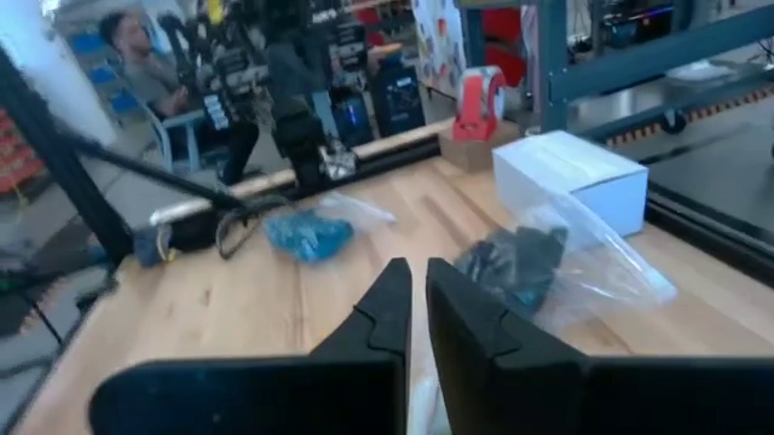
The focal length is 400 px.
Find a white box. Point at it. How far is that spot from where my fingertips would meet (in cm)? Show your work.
Where the fingertips would meet: at (424, 283), depth ~ 10.9 cm
White box: at (552, 164), depth ~ 45.2 cm
Ahead = object depth - fingertip depth = 45.2 - 10.9 = 34.3 cm
Right of the fingertips ~ 18.0 cm
Down from the fingertips ~ -7.7 cm
Distance = sqrt(ahead**2 + right**2 + down**2) = sqrt(34.3**2 + 18.0**2 + (-7.7)**2) = 39.5 cm
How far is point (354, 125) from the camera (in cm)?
245.9
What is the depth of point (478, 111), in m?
0.62
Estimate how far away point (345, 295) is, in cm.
46.7
